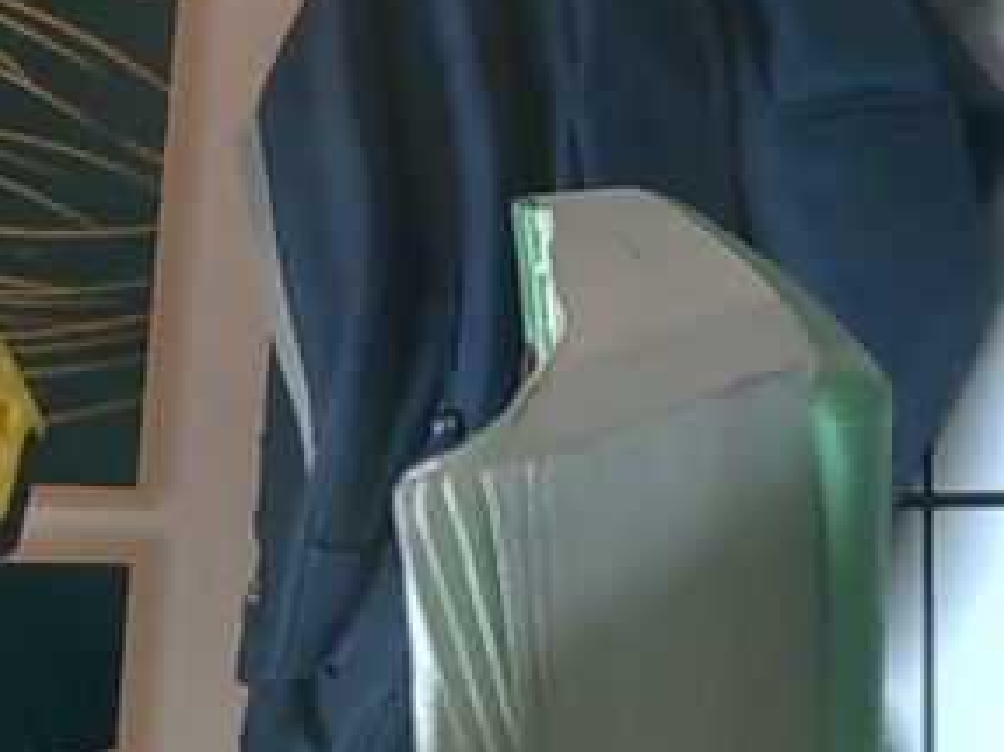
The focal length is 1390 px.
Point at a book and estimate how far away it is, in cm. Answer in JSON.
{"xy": [641, 557], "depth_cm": 5.7}
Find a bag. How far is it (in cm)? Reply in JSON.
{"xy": [680, 8], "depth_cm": 33.2}
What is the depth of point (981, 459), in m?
0.35
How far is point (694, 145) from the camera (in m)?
0.33
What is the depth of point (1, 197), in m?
0.78
